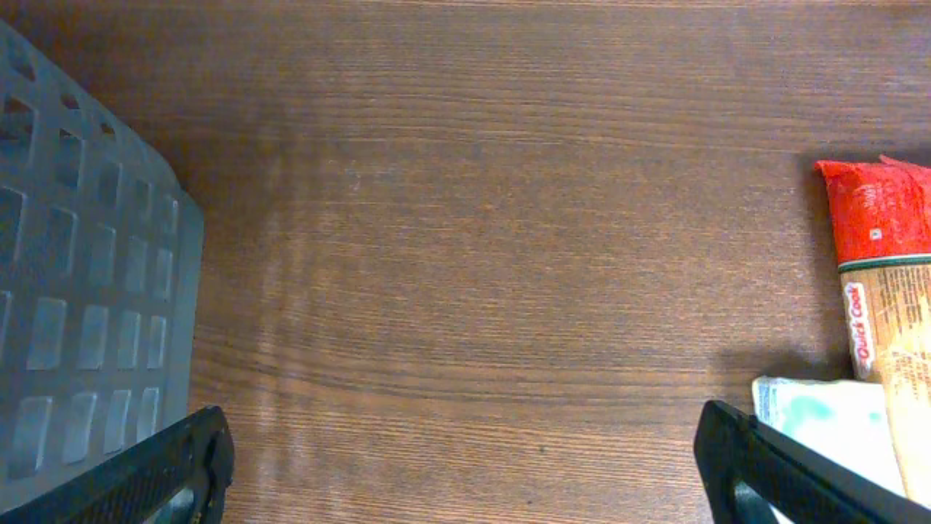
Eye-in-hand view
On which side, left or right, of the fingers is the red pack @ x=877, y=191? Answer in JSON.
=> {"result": "right"}
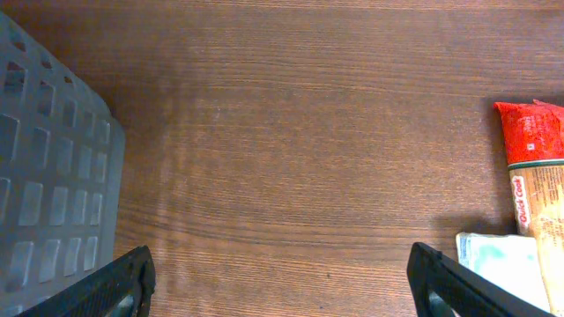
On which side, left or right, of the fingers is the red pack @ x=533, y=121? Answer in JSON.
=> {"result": "right"}
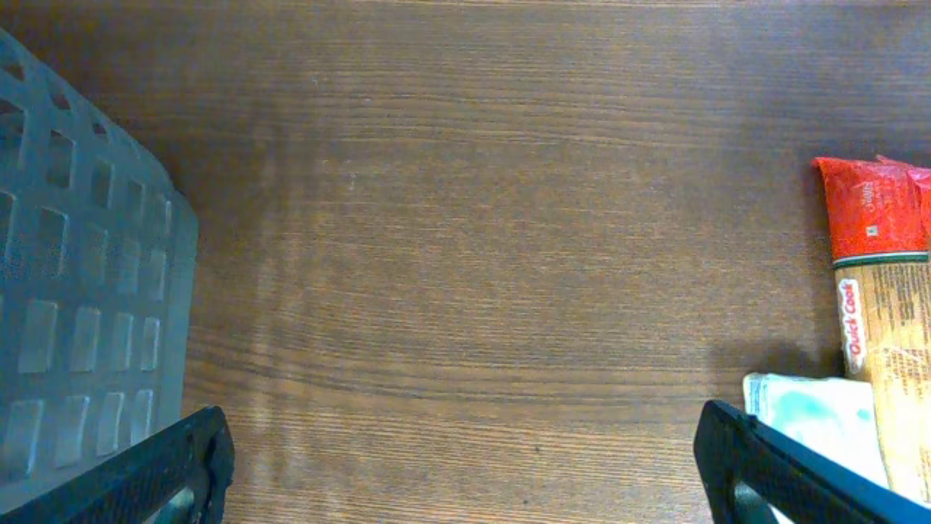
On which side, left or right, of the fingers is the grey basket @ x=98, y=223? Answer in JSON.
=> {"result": "left"}
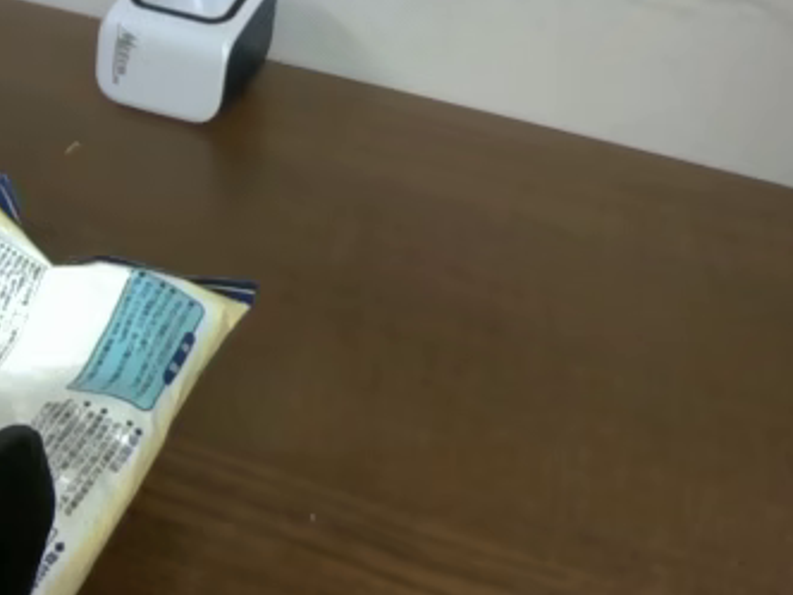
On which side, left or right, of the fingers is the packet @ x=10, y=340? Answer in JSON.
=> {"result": "left"}
